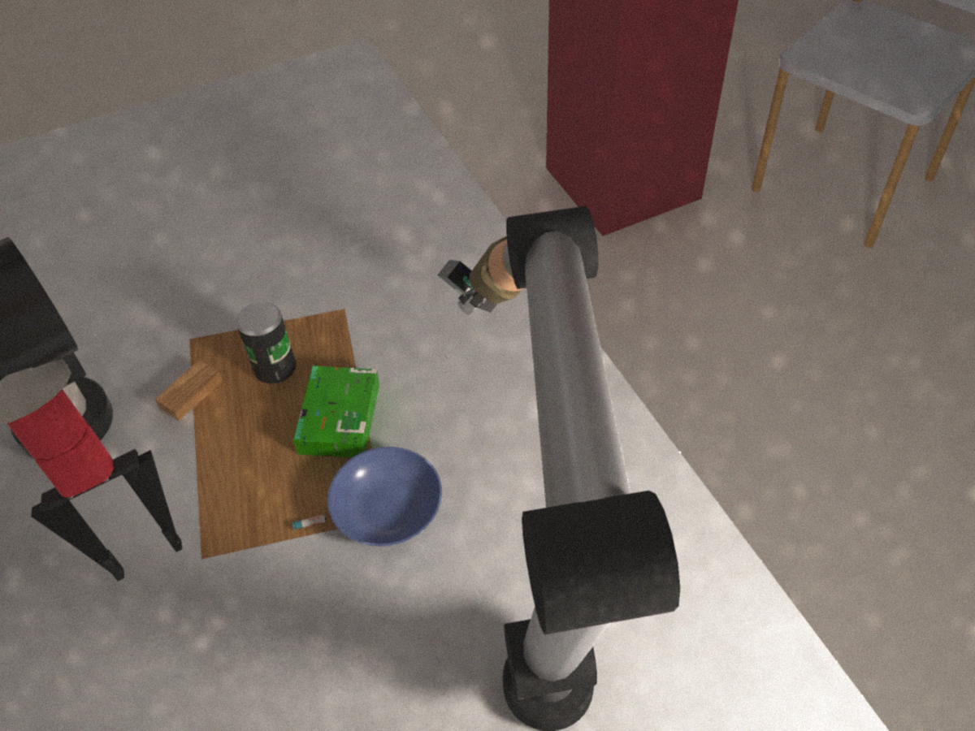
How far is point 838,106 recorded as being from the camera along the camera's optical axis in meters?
3.211

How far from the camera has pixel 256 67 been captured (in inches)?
136.46

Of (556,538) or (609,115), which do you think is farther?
(609,115)

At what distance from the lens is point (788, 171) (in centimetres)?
301.4

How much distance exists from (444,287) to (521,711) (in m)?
0.718

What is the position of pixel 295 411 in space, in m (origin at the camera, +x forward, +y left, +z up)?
(1.439, 0.288, -0.069)

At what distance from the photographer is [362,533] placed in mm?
1294

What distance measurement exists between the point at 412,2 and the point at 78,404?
2751 millimetres

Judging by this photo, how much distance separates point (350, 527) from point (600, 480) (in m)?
0.677

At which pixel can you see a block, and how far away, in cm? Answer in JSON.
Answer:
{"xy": [188, 390], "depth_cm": 144.3}

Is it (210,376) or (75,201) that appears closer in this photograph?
(210,376)

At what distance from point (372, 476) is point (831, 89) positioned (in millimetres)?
1841

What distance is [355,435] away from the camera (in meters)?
1.362

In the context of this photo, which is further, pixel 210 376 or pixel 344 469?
pixel 210 376

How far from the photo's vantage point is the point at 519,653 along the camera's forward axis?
1.049 meters

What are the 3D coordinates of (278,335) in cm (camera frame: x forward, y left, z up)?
(140.1, 30.5, 4.4)

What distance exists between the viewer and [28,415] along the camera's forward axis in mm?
798

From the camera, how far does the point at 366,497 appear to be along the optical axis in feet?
4.385

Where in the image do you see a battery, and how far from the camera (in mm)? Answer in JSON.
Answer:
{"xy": [309, 521], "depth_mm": 1309}
